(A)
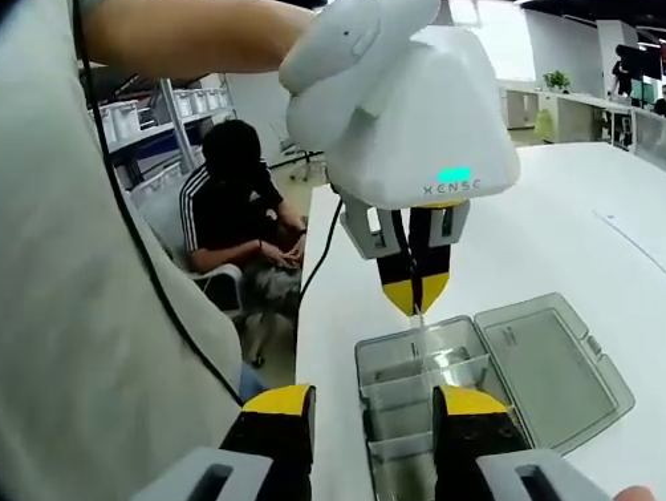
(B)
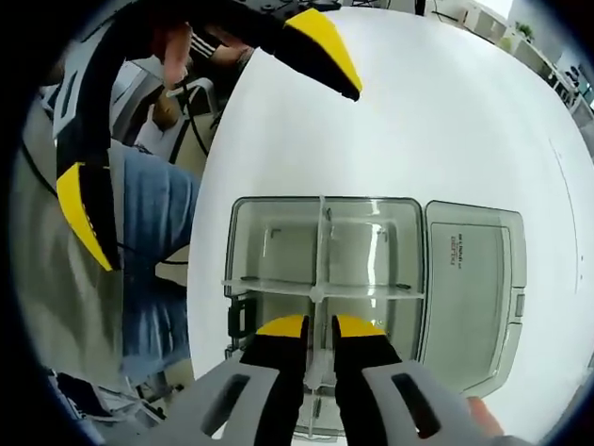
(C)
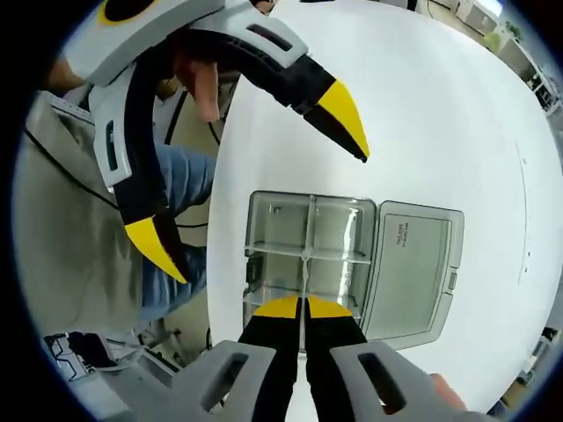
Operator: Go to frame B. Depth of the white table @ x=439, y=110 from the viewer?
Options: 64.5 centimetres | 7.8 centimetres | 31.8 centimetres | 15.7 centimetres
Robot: 15.7 centimetres
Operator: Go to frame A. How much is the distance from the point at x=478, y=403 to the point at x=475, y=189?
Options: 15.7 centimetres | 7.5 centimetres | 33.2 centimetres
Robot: 7.5 centimetres
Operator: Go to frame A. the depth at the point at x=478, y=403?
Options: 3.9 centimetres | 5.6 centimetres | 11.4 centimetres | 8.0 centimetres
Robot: 8.0 centimetres
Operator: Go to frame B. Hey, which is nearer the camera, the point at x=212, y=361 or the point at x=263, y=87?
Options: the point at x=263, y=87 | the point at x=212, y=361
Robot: the point at x=212, y=361
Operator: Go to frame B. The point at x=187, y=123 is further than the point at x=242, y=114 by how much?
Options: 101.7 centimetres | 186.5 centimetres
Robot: 101.7 centimetres
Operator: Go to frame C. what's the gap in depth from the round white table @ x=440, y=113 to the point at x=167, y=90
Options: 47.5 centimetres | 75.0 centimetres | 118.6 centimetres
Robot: 75.0 centimetres
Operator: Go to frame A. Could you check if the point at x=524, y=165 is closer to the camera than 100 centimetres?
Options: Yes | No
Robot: Yes
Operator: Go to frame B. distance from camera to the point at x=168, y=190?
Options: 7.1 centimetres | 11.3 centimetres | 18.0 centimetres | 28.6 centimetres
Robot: 28.6 centimetres
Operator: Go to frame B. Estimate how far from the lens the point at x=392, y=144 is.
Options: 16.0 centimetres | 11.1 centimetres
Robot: 16.0 centimetres
